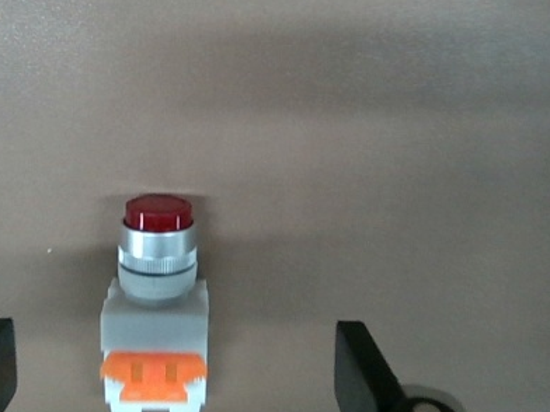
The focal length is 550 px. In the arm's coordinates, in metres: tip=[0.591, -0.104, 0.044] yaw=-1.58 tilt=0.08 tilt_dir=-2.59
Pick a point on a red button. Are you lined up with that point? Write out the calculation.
Red button: at (157, 324)
Spot straight below the gripper: (176, 319)
Error right in the picture ≈ -0.007 m
Error up in the picture ≈ -0.002 m
Picture right, in the arm's axes = (cos(yaw), sin(yaw)) = (cos(-1.58), sin(-1.58)) = (-0.009, -1.000)
Picture up, in the arm's axes = (-sin(yaw), cos(yaw)) = (1.000, -0.009)
Move = error right × picture right + error up × picture up = -0.007 × (-0.009, -1.000) + (-0.002) × (1.000, -0.009) = (-0.002, 0.007) m
Target = tip + move = (0.591, -0.104) + (-0.002, 0.007) = (0.589, -0.097) m
Length of the move = √((-0.002)² + 0.007²) = 0.007 m
Lined up (within 0.02 m)? 0.007 < 0.02, so yes
